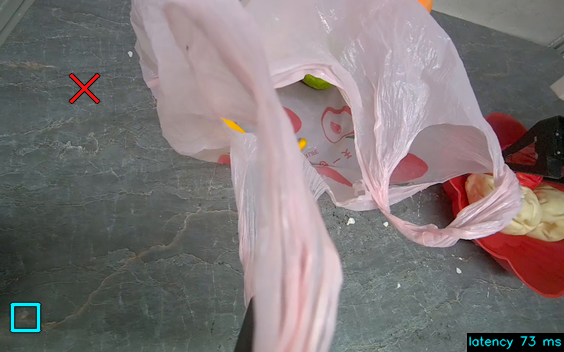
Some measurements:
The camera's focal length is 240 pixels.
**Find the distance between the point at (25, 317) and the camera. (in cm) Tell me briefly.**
20.4 centimetres.

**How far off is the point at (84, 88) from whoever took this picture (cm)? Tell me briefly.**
It's about 29.7 centimetres away.

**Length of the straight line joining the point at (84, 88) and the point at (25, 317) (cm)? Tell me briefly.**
It's about 24.7 centimetres.

